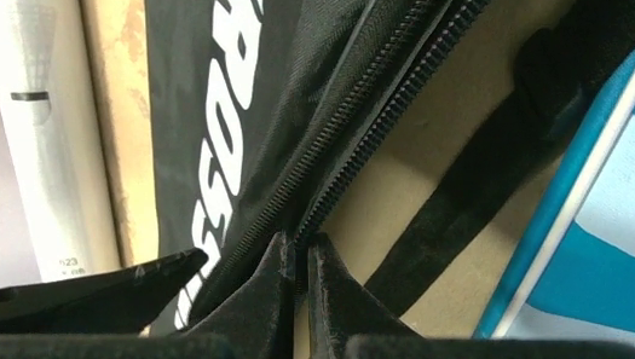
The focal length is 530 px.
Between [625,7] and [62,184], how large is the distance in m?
0.393

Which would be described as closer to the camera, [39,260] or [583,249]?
[583,249]

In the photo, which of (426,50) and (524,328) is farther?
(524,328)

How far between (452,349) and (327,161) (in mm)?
97

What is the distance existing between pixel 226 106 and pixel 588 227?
16.5 centimetres

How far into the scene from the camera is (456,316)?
0.561 feet

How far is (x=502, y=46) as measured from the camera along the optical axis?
132mm

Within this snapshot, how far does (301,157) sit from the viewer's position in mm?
132

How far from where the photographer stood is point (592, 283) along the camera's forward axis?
0.121 m

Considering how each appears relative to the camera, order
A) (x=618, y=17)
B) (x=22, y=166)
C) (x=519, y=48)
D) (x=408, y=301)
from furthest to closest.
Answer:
(x=22, y=166)
(x=408, y=301)
(x=519, y=48)
(x=618, y=17)

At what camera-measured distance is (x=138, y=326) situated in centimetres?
20.5

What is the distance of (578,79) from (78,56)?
35.8 centimetres

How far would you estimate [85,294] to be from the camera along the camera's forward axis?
0.180 m

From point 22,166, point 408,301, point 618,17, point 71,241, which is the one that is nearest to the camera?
point 618,17

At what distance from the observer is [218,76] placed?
24.0cm

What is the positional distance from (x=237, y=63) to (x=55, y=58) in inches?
8.24

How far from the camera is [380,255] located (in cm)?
18.6

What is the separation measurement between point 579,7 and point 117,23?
295 mm

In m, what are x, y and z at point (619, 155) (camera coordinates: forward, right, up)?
(0.110, 0.063, 0.005)

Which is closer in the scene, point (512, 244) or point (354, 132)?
point (354, 132)

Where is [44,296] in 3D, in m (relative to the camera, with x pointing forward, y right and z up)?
(0.174, -0.092, -0.040)

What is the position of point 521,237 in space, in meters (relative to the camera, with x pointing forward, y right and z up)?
(0.136, 0.053, -0.015)

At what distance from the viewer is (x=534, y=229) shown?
13.0 centimetres
